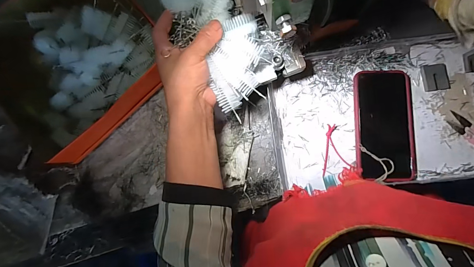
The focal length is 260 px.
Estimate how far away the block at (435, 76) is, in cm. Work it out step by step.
Endpoints: (421, 79), (448, 76)
True size ~ 4.0 cm
Size in pixels = sqrt((448 - 421)**2 + (79 - 76)**2) = 27 px
Depth = focal length * true size / size in pixels = 260 * 4.0 / 27 = 38.5 cm
